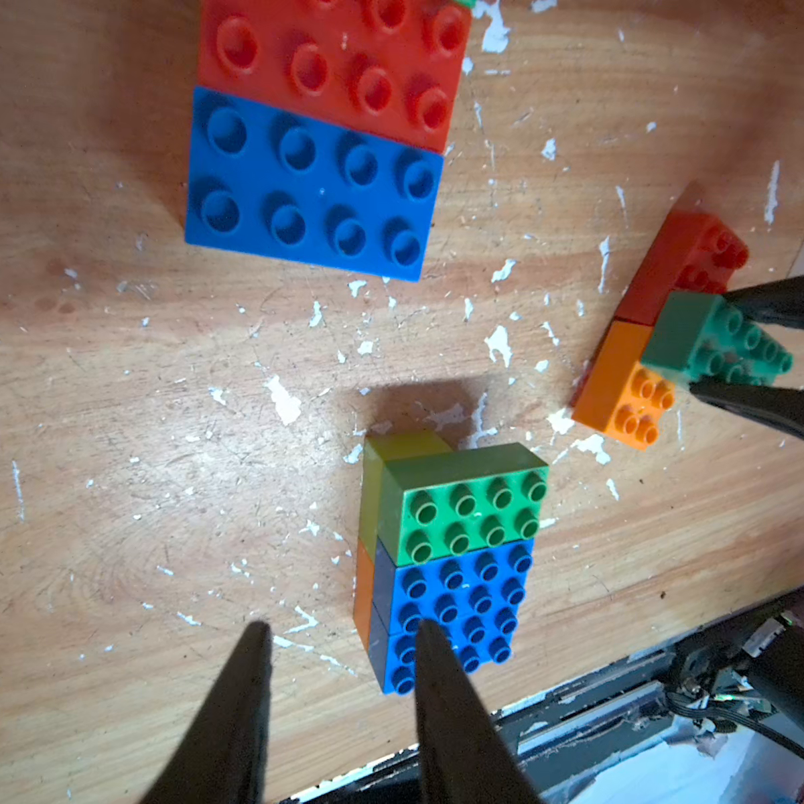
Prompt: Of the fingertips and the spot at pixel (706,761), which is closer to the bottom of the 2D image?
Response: the spot at pixel (706,761)

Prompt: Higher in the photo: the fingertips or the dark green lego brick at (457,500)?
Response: the dark green lego brick at (457,500)

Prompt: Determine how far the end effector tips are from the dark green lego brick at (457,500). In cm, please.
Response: 8.0 centimetres

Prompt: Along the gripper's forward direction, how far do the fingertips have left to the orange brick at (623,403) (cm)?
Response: 11.7 centimetres

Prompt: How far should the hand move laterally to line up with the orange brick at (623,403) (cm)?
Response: 12.7 centimetres to the right

